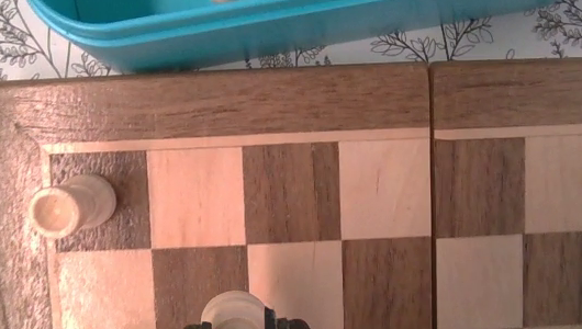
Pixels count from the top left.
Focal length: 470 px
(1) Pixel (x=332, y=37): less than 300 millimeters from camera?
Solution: Yes.
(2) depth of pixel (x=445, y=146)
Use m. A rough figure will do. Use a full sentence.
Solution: Measured from the camera, pixel (x=445, y=146) is 0.15 meters away.
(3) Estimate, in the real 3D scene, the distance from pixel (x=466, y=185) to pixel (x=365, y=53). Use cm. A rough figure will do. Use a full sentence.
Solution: Pixel (x=365, y=53) lies at a distance from pixel (x=466, y=185) of about 6 centimeters.
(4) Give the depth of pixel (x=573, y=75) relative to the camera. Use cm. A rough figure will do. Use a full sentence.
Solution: Measured from the camera, pixel (x=573, y=75) is 16 centimeters away.
